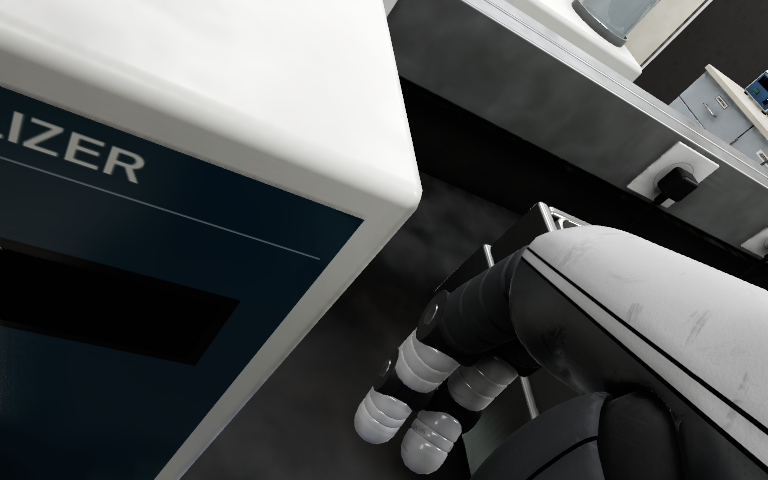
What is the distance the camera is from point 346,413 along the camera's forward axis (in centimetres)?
44.7

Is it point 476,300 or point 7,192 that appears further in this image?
point 476,300

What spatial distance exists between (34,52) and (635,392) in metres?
0.11

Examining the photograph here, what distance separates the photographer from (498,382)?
0.24 metres

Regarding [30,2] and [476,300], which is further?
[476,300]

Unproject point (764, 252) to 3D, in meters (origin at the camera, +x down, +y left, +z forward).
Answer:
(0.019, -0.579, 0.895)

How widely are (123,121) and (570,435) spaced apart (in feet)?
0.30

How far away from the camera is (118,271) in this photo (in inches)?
4.80

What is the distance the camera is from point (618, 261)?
127mm

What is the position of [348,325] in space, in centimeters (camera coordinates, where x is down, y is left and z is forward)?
(7.4, 3.1, 50.6)

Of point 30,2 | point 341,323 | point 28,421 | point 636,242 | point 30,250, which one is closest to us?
point 30,2

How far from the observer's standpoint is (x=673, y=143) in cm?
71.8

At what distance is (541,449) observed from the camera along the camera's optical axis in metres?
0.10

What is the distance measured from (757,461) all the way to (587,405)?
0.097ft

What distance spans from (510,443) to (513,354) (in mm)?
123

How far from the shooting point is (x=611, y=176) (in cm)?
74.9

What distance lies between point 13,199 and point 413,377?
16.2 centimetres

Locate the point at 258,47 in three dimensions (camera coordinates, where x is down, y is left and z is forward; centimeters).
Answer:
(-3.8, 2.5, 11.7)

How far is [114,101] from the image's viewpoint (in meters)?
0.09

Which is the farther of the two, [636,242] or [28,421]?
[28,421]

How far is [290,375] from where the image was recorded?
1.447ft

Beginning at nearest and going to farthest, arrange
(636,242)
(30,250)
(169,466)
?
(30,250), (636,242), (169,466)

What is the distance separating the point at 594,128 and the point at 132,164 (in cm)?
66.5
